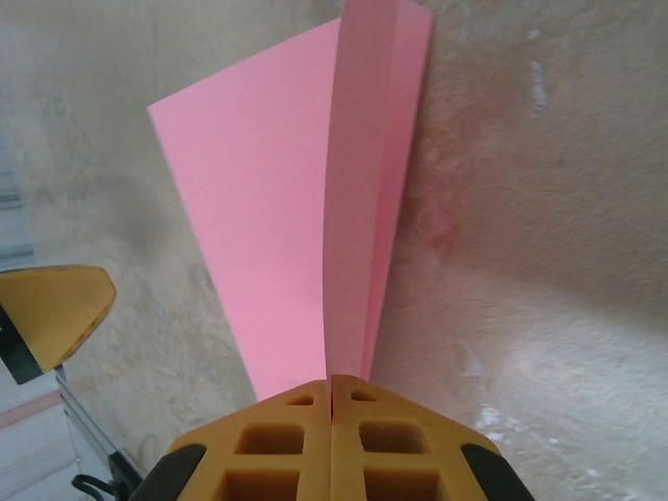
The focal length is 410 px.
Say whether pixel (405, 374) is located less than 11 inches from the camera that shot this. yes
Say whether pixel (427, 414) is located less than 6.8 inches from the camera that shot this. yes
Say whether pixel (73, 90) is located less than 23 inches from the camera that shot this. yes
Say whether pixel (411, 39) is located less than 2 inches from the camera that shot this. no
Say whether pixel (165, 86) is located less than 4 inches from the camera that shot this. no
